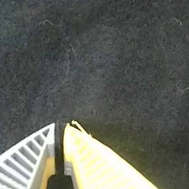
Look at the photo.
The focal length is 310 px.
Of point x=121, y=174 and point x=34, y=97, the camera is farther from point x=34, y=97.
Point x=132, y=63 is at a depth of one hundred thirty-three millimetres.
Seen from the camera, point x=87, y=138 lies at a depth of one hundred fourteen millimetres.
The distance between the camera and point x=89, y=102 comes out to one hundred thirty millimetres.
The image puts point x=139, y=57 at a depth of one hundred thirty-three millimetres.
